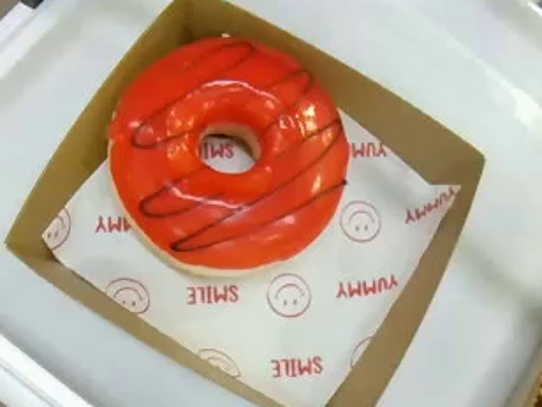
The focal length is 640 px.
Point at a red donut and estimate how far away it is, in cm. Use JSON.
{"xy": [217, 222], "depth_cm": 22.2}
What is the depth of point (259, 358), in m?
0.24
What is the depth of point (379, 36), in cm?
27.4
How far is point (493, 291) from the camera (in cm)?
26.2
